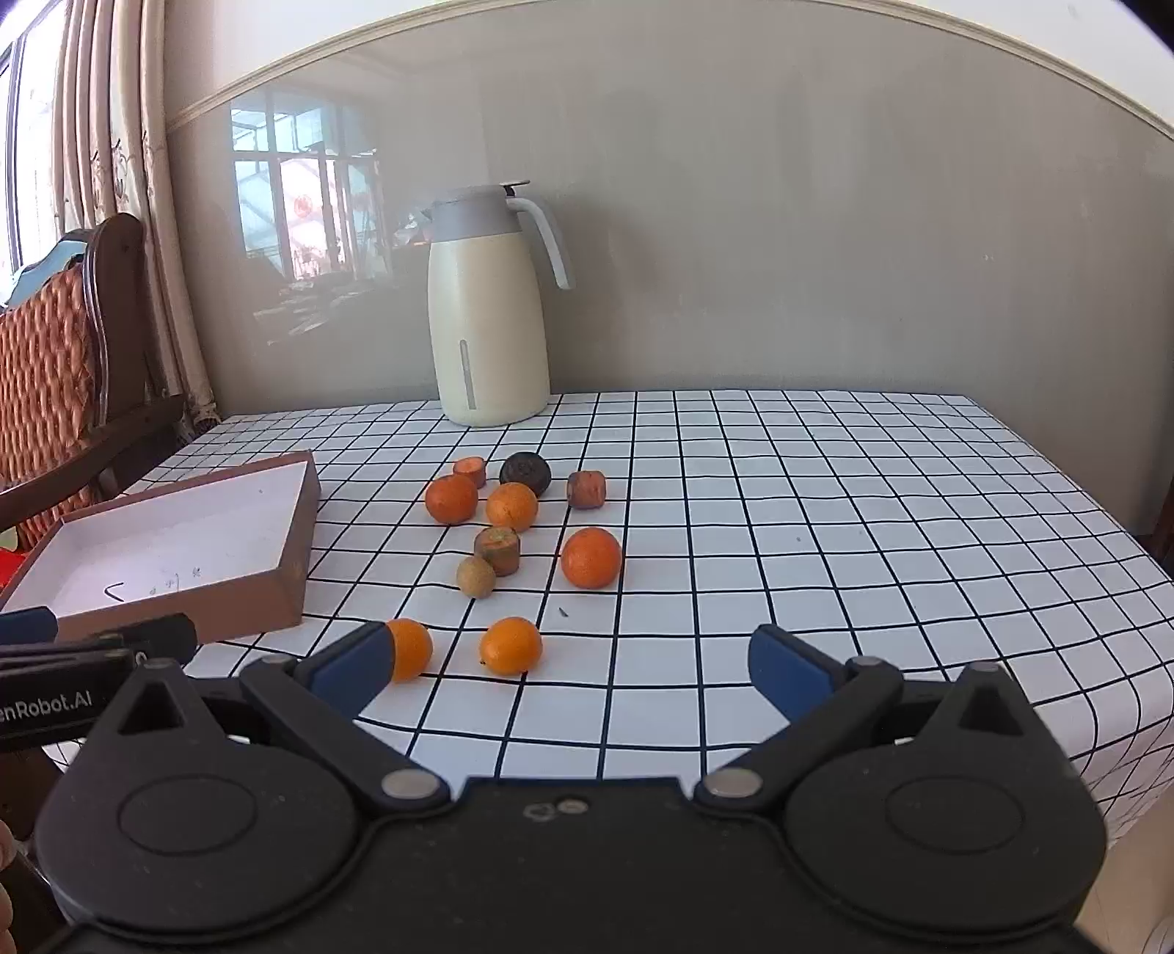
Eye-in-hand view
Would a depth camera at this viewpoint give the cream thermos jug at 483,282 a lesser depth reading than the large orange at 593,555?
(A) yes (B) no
(B)
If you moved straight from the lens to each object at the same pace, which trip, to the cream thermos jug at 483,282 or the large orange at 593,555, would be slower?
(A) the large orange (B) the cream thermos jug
(B)
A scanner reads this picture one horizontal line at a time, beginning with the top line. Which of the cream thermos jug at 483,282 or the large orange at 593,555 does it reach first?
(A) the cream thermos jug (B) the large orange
(A)
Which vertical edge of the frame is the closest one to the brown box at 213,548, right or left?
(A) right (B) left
(B)
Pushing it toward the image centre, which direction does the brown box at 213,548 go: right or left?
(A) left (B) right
(B)
